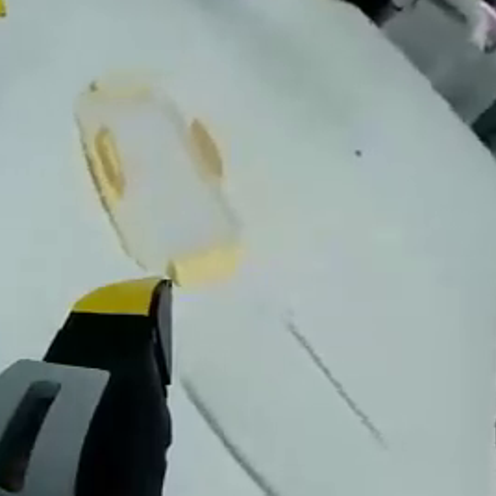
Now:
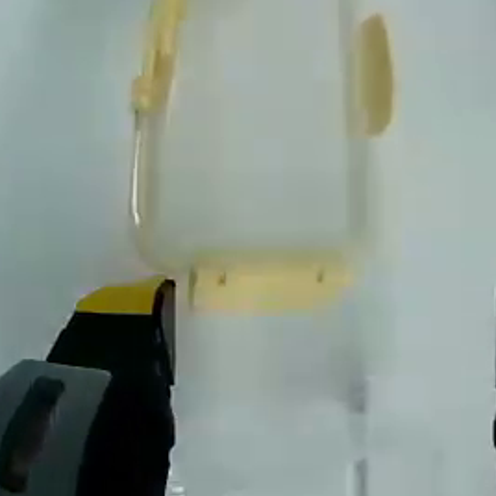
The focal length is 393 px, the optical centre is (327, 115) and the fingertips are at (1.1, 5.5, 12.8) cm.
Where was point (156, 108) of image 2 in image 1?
[118, 200]
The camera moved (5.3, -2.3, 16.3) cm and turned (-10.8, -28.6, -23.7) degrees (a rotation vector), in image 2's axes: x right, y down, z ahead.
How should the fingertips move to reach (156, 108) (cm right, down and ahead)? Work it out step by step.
Match in image 1: (118, 200)
Lens distortion: too large to triangulate
Depth ≈ 15.3 cm
Right of the camera ≈ -7.2 cm
Down from the camera ≈ -0.3 cm
Offset = (right, down, depth) − fingertips = (-7.2, -0.3, 15.3) − (1.1, 5.5, 12.8) = (-8.3, -5.8, 2.5) cm
Between the fingers? no
